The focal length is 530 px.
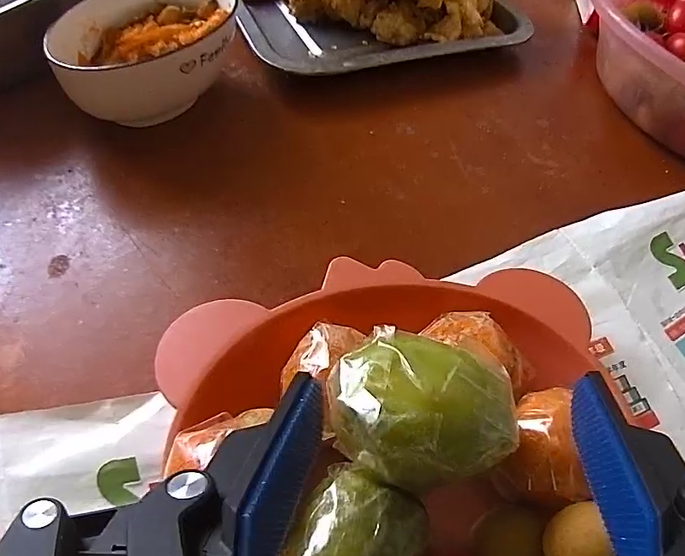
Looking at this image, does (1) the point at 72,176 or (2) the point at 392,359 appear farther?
(1) the point at 72,176

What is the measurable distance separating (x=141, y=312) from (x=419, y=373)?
0.139 meters

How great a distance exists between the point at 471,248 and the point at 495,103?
0.405ft

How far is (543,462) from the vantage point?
14.3cm

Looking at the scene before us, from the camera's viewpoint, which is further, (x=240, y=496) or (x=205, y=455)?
(x=205, y=455)

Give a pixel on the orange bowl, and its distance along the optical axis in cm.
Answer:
(206, 349), 17.7 cm

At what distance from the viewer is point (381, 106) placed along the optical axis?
0.301 meters

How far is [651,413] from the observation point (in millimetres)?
189

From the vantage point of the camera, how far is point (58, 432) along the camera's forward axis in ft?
0.579

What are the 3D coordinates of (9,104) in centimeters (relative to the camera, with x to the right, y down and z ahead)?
(-24.0, -11.4, 30.3)

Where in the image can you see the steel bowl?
(9, 2)

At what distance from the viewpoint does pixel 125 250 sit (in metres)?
0.235

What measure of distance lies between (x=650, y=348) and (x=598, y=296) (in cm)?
3.4

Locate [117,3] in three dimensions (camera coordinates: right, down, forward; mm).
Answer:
(-153, -170, 286)

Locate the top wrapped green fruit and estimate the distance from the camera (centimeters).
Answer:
(424, 409), 12.3 centimeters

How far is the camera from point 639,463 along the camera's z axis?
7.7 centimetres

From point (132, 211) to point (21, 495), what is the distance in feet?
0.472

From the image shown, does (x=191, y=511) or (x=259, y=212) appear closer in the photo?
(x=191, y=511)

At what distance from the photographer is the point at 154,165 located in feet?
0.877

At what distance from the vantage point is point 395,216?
25.2cm
